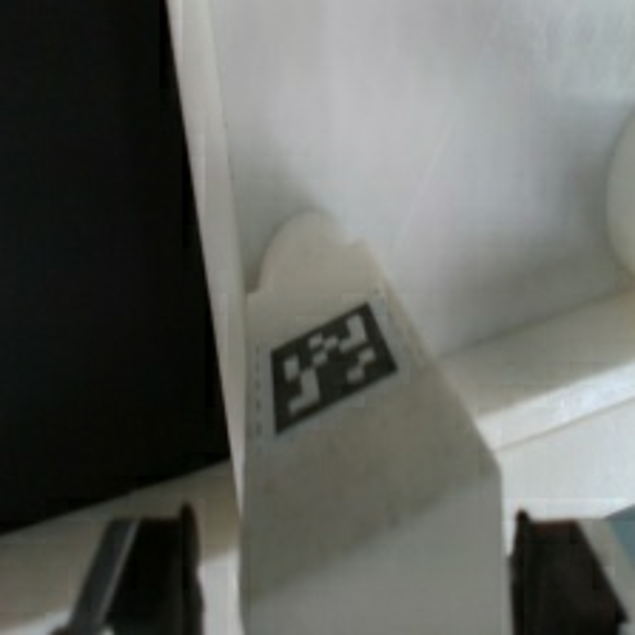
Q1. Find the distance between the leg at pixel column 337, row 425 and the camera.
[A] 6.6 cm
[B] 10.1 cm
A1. [A]

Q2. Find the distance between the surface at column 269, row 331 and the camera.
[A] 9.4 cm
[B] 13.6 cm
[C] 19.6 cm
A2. [A]

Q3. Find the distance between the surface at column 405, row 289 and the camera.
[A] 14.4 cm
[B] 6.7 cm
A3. [A]

